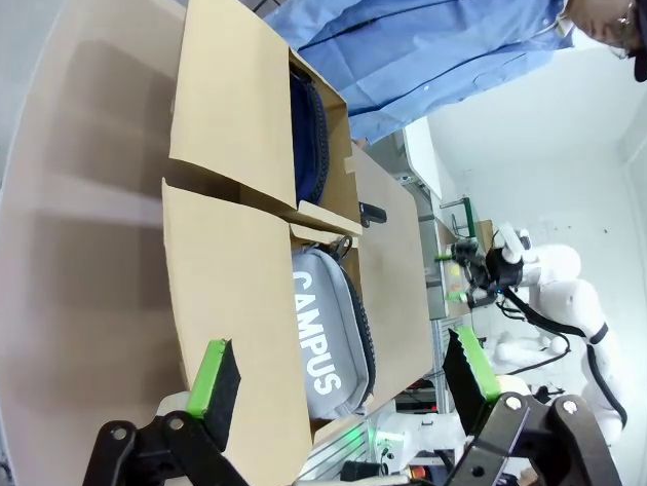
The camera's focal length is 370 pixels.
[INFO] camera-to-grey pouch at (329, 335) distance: 40.4cm
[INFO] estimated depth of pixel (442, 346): 204.8cm
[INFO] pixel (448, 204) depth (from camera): 227.7cm
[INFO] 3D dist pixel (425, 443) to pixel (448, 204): 164.9cm
